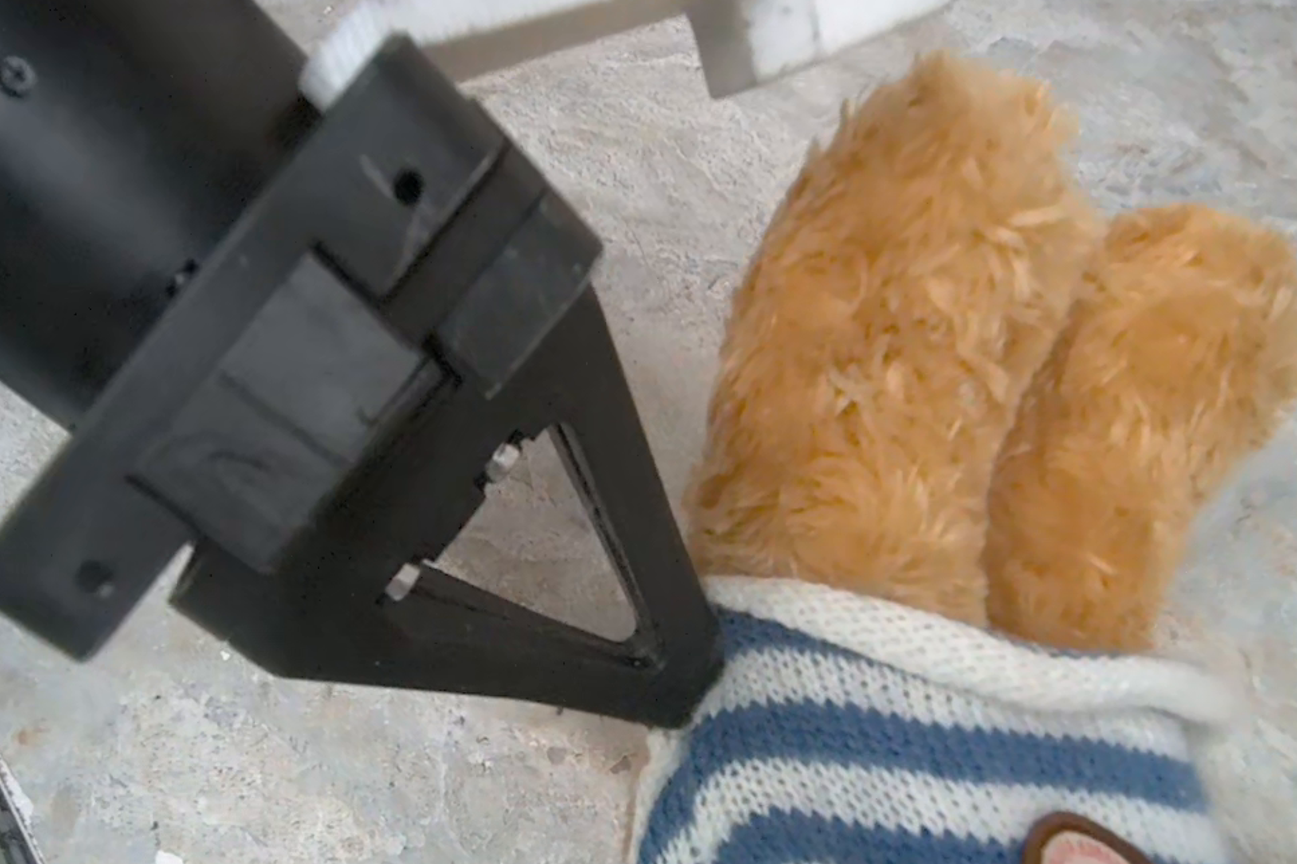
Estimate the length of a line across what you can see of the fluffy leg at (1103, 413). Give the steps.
Physical size ≈ 3.9 cm
Endpoints: (1034, 379), (1225, 475)
Size in the image = √((1225 - 1034)² + (475 - 379)²) = 214 px
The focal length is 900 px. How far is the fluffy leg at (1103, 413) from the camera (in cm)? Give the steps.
Distance = focal length · physical size / size in the image = 900 · 3.9 / 214 = 16.4 cm
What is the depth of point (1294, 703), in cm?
24.6
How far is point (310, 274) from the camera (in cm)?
8.3
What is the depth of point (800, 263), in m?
0.166
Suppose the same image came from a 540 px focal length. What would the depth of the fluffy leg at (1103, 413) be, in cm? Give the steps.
Distance = focal length · physical size / size in the image = 540 · 3.9 / 214 = 9.8 cm
